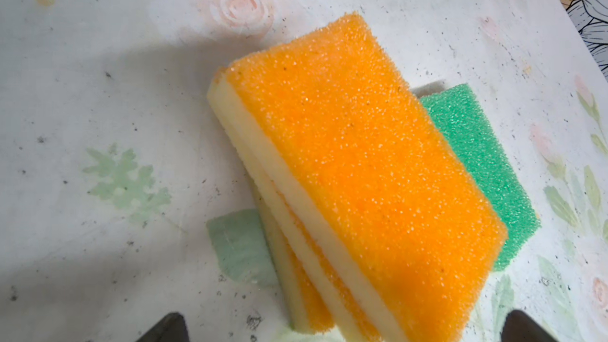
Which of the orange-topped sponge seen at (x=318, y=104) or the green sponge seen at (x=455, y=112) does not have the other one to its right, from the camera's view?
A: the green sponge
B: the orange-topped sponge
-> A
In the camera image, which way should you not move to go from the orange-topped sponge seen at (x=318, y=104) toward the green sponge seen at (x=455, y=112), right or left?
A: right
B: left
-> B
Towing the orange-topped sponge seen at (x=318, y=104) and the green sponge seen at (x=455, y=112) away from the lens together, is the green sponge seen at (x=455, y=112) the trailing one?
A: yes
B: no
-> B
